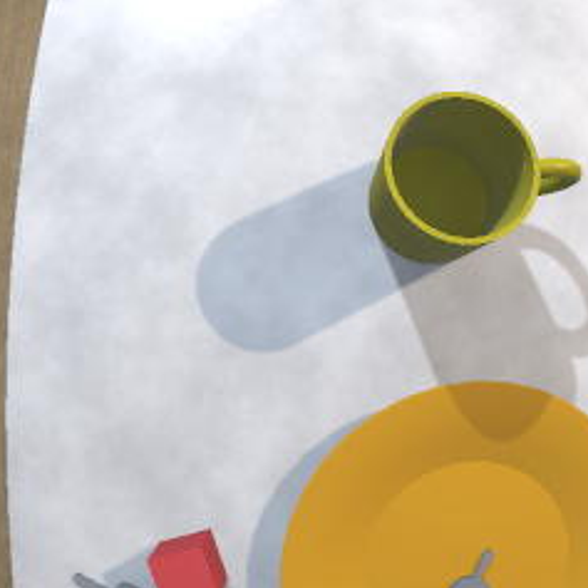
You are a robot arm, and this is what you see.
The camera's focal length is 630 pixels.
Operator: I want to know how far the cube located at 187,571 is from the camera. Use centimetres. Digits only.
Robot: 32.0
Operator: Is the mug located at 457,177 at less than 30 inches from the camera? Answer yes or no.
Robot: Yes
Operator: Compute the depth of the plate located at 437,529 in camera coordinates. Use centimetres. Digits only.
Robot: 34.5
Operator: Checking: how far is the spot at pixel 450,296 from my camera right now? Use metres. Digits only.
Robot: 0.357
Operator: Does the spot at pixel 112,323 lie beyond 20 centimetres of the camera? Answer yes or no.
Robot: Yes
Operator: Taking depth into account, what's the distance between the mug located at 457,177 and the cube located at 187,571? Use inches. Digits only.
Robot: 10.8
